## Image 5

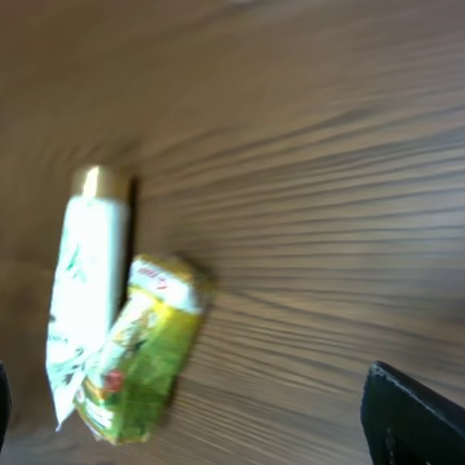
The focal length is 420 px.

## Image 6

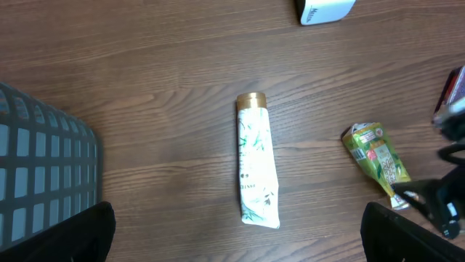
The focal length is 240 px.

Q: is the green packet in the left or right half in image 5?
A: left
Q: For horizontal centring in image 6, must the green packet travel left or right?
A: left
